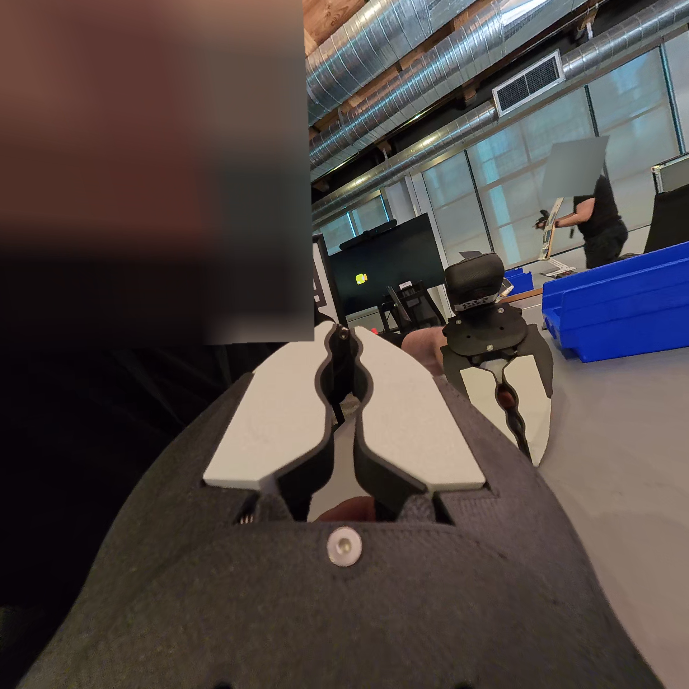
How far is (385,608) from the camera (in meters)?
0.043

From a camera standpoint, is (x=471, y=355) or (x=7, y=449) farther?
(x=471, y=355)

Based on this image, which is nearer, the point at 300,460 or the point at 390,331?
the point at 300,460

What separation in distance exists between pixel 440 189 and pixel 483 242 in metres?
1.145

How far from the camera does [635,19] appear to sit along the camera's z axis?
299.7cm

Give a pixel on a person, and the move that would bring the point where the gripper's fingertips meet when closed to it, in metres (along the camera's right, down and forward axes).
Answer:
[596, 223], offset (1.980, -0.941, 2.127)

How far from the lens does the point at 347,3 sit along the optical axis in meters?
2.497

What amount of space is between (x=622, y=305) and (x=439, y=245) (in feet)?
16.625

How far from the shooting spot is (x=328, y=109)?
2766 millimetres

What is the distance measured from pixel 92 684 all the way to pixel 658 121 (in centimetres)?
603.6

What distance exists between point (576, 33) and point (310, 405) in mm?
5494

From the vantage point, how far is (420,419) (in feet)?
0.262

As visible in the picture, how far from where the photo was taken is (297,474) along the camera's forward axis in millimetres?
68

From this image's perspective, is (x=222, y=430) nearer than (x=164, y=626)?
No

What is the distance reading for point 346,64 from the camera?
2394mm

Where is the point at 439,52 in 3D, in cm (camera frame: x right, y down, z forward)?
(85.8, -265.3, 262.4)

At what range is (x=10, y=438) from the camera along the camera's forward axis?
0.582 feet

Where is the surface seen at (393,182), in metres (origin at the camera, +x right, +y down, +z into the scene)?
(0.822, -2.692, 4.814)
